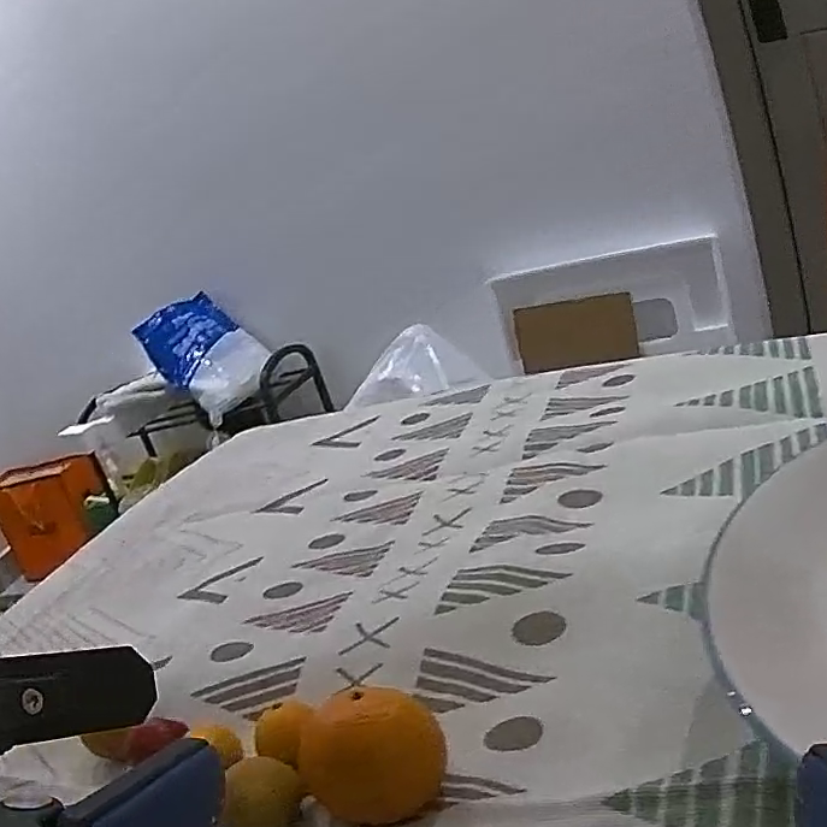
Q: Find the depth of the orange fruit near <374, 745>.
a) 51 cm b) 23 cm
A: b)
Q: From where this photo was taken, how far away is the yellow-green fruit near <261, 789>?
a) 40 cm b) 107 cm c) 25 cm d) 66 cm
A: c)
Q: how wide the orange fruit near <374, 745> is?
a) 7 cm b) 4 cm
A: b)
